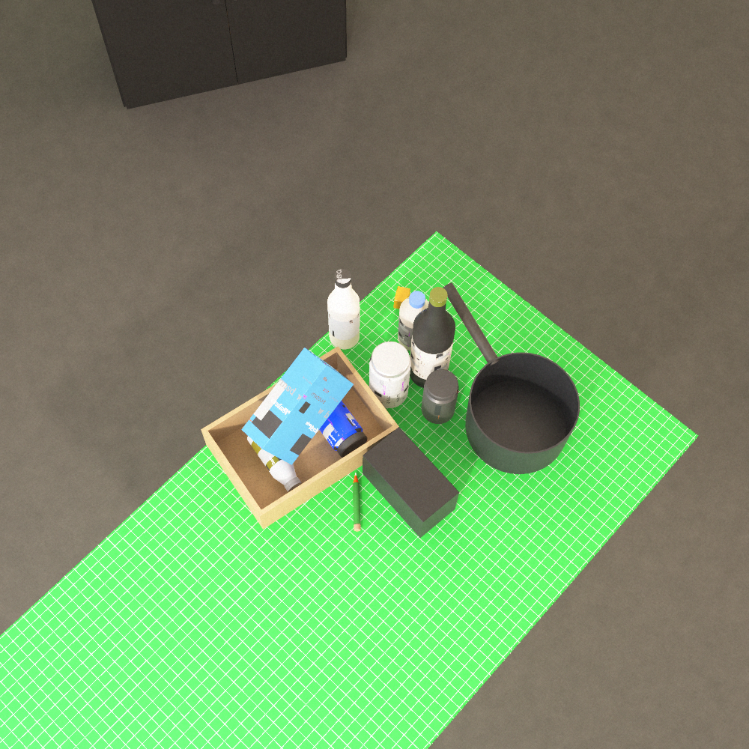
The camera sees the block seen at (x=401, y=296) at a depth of 2.1 m.
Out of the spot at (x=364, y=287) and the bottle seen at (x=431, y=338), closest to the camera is the bottle seen at (x=431, y=338).
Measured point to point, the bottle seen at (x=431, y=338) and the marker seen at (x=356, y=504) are 0.3 m apart.
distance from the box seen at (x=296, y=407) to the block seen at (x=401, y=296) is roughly 0.4 m
